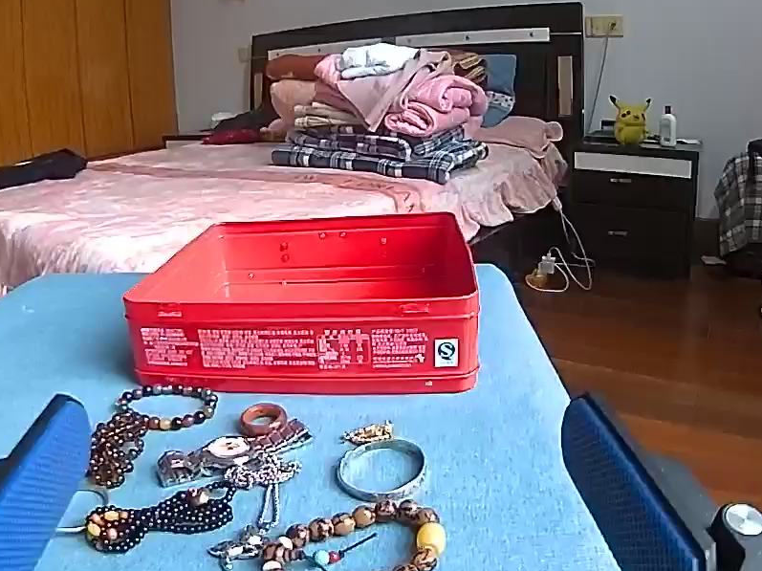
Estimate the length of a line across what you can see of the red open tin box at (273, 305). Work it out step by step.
Real span ≈ 23.7 cm
Opposite edges: (124, 308), (479, 302)
Span in the image = √((479 − 124)² + (308 − 302)²) = 355 px
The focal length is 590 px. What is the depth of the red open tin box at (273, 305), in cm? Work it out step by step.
Depth = focal length × real span / span in the image = 590 × 23.7 / 355 = 39.4 cm
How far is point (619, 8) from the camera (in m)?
2.114
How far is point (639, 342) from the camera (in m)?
1.453
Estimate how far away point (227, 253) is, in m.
0.607
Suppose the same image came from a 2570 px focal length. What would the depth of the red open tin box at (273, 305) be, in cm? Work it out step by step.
Depth = focal length × real span / span in the image = 2570 × 23.7 / 355 = 171.6 cm
